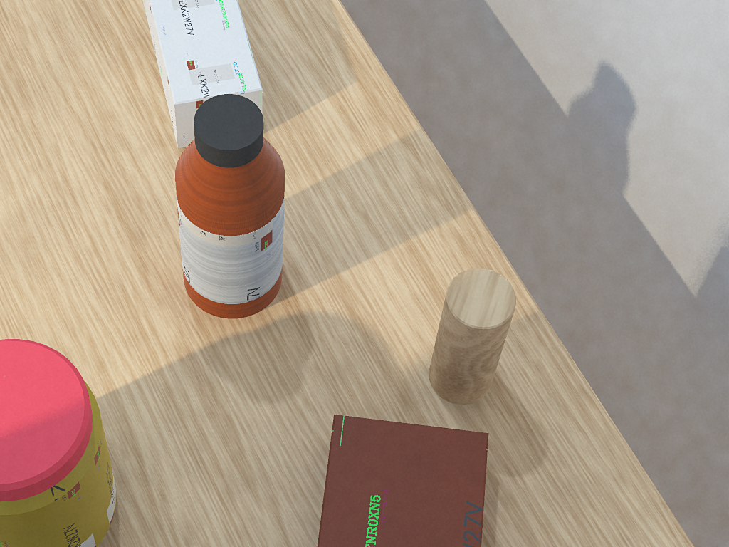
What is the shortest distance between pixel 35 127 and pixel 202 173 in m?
0.177

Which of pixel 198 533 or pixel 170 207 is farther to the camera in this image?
pixel 170 207

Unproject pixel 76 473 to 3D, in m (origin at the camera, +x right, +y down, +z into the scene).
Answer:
(-0.117, 0.081, 0.596)

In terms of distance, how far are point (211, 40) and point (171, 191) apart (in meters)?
0.082

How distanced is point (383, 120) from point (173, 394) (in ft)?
0.646

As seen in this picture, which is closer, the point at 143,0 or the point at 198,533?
the point at 198,533

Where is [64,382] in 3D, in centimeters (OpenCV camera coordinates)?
(-12.2, 4.4, 59.7)

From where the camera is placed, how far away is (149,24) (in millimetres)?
812

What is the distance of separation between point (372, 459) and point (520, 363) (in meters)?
0.104

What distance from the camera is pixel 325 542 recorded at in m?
0.647

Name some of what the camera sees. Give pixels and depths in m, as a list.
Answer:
- bottle (231, 210): 0.652 m

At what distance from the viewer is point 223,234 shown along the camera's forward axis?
2.183 ft

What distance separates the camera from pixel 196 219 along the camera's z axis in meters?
0.663

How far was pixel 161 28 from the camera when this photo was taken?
77.3cm

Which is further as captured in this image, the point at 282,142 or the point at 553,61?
the point at 553,61

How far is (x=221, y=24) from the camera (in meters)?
0.777

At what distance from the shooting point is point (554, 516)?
691mm

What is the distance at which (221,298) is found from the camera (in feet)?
2.350
